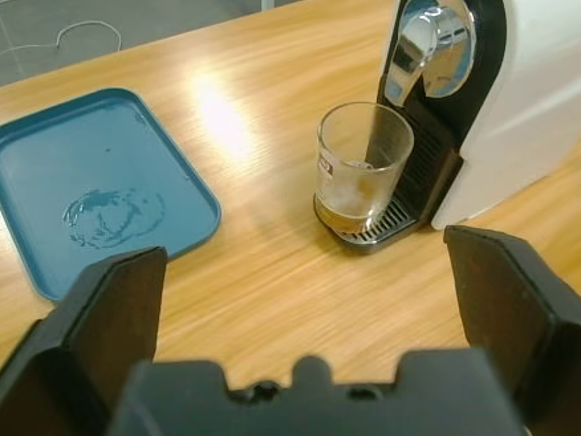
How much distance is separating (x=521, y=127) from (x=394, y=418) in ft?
1.042

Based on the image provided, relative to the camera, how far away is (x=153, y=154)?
43.2cm

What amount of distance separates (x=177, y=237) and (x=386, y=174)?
19.7 centimetres

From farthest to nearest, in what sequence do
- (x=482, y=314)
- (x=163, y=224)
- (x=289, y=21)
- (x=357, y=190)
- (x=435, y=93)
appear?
(x=289, y=21) → (x=163, y=224) → (x=357, y=190) → (x=435, y=93) → (x=482, y=314)

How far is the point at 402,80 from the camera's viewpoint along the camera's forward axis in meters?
0.275

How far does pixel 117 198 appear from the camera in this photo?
396 mm

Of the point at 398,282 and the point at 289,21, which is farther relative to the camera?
the point at 289,21

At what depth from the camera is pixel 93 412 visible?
0.078m

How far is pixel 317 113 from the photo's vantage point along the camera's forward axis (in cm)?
48.6

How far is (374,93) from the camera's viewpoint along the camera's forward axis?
1.662 ft

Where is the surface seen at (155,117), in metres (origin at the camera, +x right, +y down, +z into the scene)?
(-0.146, -0.107, 0.452)

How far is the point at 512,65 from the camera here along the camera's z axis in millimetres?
239

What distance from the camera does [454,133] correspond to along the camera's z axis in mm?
288

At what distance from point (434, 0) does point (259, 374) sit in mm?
279

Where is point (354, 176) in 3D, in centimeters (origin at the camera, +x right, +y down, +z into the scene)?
(4.8, -3.0, 30.0)

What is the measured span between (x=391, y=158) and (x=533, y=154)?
0.134m

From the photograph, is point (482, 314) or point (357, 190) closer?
point (482, 314)
